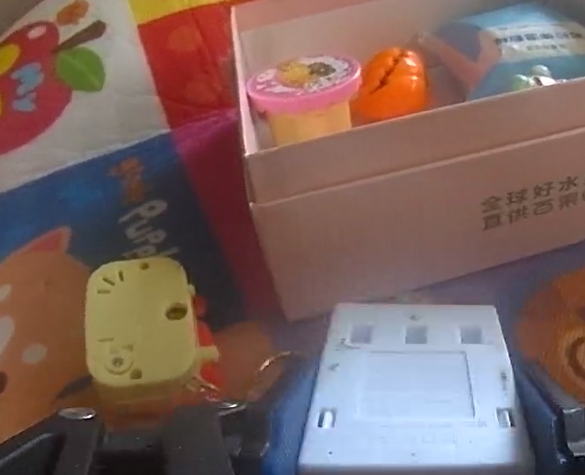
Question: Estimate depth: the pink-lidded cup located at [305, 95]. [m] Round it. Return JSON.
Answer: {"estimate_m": 0.30}

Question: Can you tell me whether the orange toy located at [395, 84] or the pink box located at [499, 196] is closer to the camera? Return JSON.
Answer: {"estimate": "pink box"}

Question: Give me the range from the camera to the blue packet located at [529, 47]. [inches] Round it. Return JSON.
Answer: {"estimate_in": 12}

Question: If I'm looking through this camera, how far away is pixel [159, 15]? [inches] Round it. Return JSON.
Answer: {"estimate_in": 18}

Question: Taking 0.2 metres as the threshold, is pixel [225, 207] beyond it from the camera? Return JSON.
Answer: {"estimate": true}

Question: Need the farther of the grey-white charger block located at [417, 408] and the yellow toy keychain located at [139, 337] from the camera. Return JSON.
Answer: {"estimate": "yellow toy keychain"}

